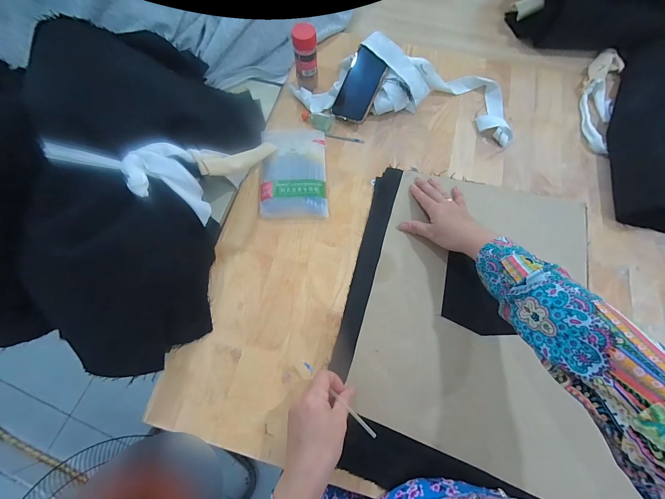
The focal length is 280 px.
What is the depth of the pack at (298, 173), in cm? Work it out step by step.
Edges: (294, 129), (294, 218)
Actual size ≈ 15.6 cm
Apparent size = 218 − 129 = 89 px
Distance from the camera = focal length × actual size / apparent size = 280 × 15.6 / 89 = 49.1 cm
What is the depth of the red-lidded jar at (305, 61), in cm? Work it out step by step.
Edges: (302, 22), (310, 91)
Actual size ≈ 12.8 cm
Apparent size = √((310 − 302)² + (91 − 22)²) = 69 px
Distance from the camera = focal length × actual size / apparent size = 280 × 12.8 / 69 = 51.9 cm
